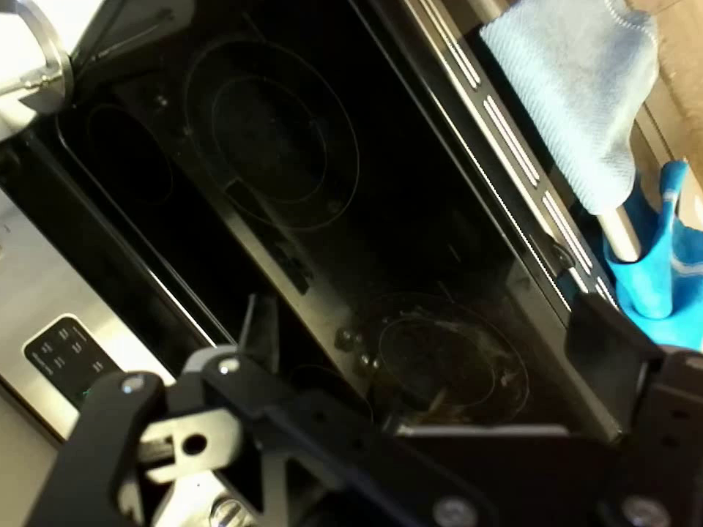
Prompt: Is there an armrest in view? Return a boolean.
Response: False

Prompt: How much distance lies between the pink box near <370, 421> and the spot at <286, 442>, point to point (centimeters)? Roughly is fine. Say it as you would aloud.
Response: Pink box not visible.

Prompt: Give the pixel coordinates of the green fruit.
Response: No green fruit in this image.

